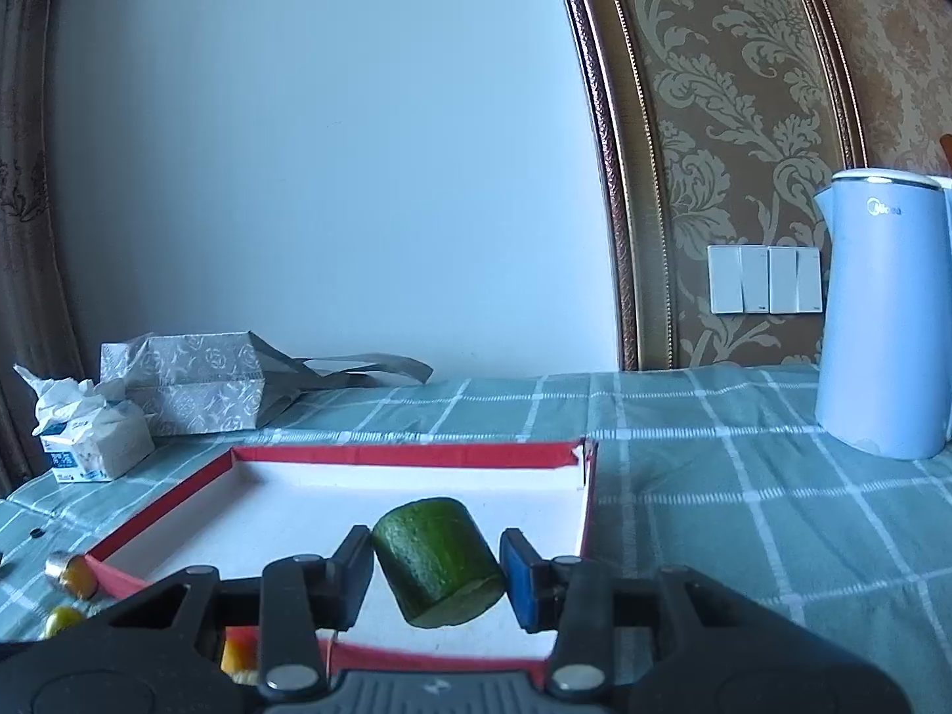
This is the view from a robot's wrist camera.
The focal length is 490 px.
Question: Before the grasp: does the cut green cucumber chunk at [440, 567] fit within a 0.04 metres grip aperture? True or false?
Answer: True

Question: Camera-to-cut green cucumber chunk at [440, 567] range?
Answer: The cut green cucumber chunk at [440, 567] lies at roughly 0.121 metres from the camera.

